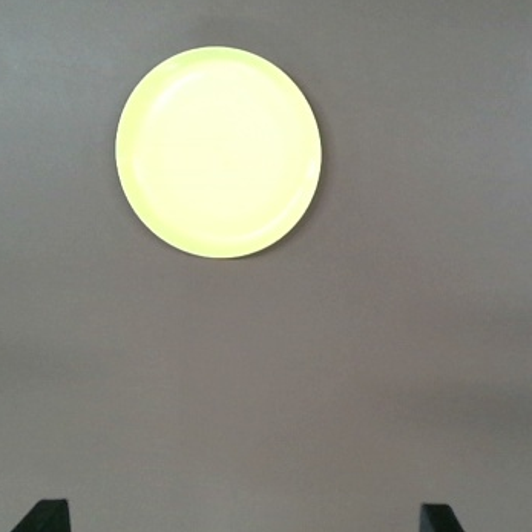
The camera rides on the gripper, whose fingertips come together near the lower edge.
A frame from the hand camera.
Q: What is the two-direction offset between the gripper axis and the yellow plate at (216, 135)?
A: left 53 millimetres and up 168 millimetres
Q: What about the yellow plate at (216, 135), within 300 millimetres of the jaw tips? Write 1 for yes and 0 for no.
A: 0
